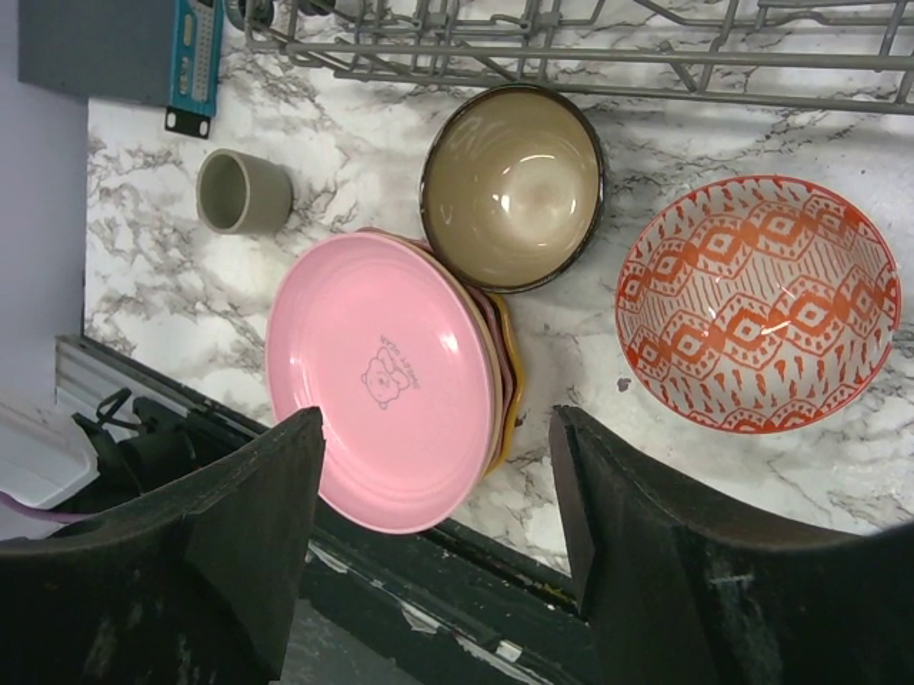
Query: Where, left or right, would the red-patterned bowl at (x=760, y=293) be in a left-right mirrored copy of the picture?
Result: left
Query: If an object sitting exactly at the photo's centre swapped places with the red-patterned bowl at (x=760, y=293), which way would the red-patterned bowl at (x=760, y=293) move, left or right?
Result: left
